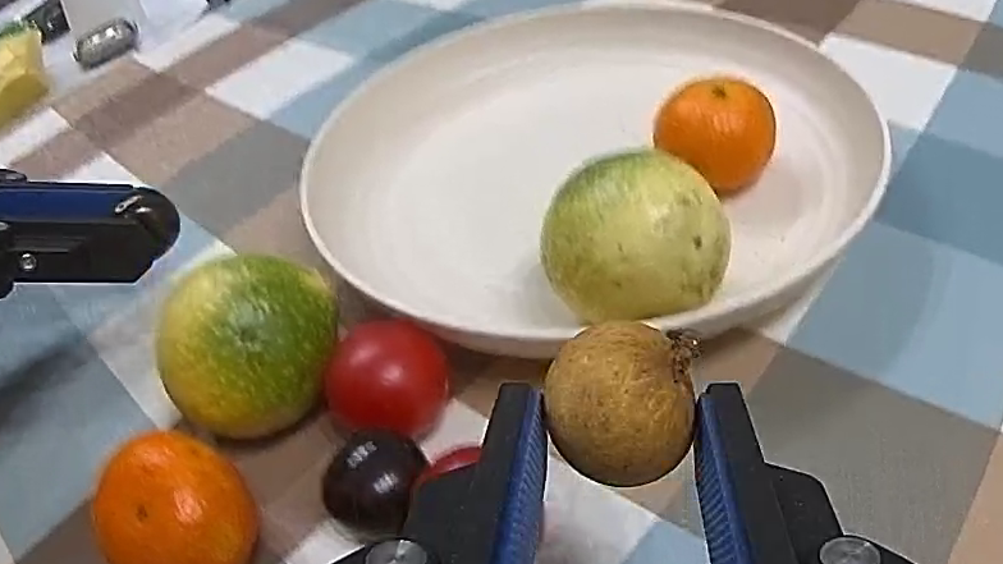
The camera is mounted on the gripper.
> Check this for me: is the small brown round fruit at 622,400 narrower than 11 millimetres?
no
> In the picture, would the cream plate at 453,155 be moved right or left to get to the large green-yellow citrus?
left
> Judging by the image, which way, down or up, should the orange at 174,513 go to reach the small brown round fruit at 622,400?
up
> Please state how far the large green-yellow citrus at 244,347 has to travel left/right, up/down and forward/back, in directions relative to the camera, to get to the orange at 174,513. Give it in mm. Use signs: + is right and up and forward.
(-7, -34, -30)
